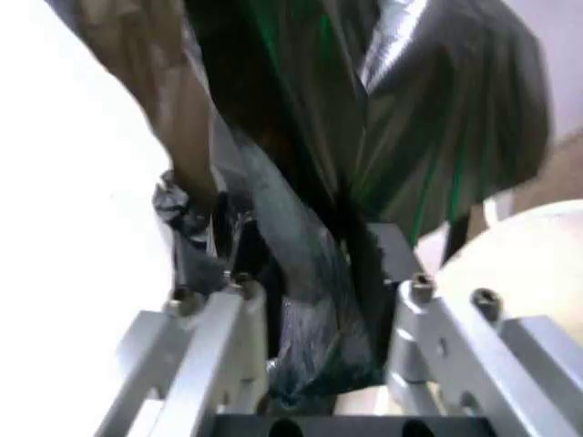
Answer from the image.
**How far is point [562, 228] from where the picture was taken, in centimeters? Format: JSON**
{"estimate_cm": 25.5}

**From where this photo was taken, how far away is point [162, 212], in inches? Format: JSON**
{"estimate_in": 19.2}

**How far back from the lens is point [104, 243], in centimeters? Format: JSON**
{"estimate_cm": 46.7}

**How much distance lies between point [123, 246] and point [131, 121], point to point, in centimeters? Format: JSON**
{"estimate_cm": 17.7}

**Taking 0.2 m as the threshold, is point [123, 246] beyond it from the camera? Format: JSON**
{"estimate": true}

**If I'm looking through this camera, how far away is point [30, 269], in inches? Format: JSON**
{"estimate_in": 16.7}

